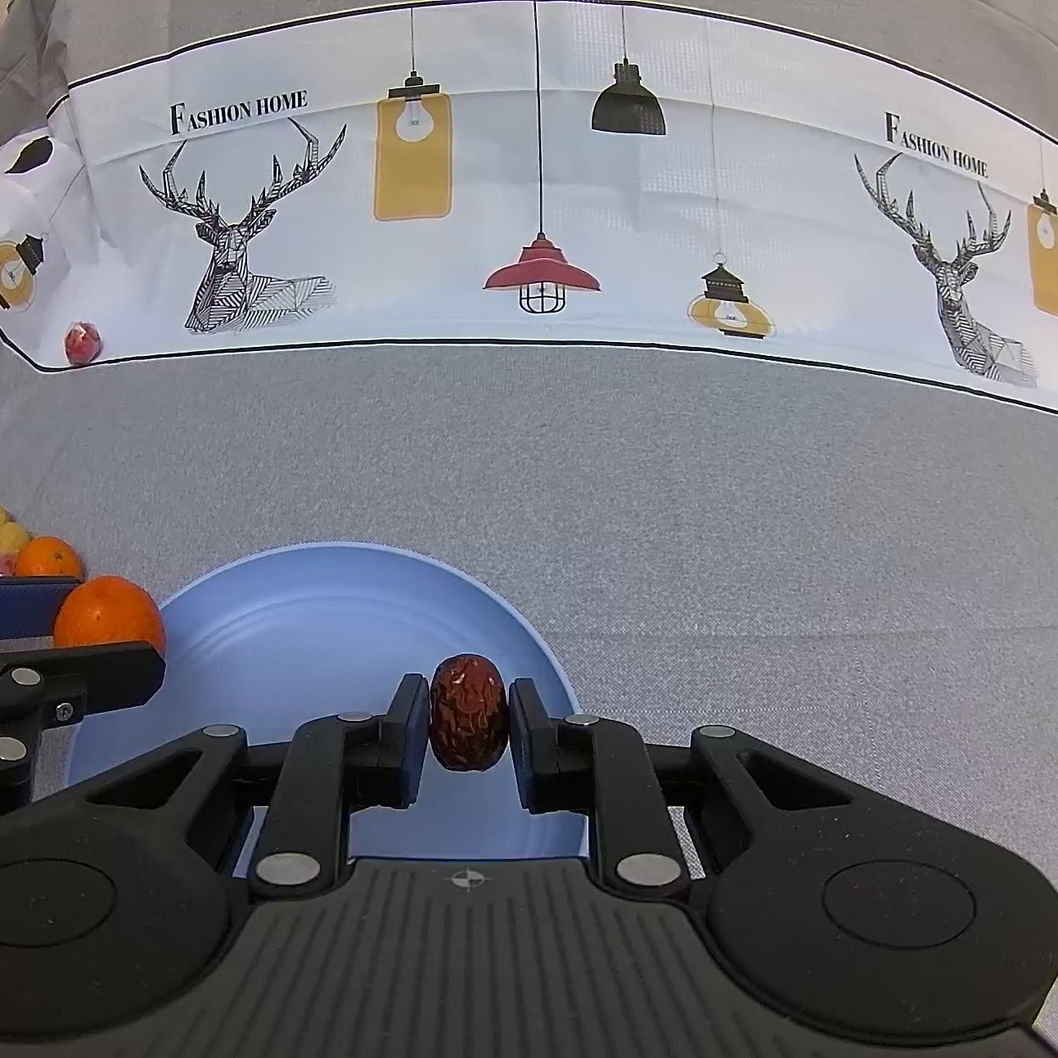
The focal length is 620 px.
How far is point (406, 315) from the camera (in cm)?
40.6
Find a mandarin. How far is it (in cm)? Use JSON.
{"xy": [109, 618], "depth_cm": 15.2}
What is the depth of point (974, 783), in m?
0.187
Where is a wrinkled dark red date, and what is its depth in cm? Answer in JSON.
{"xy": [469, 723], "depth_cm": 13.4}
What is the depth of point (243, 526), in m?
0.301
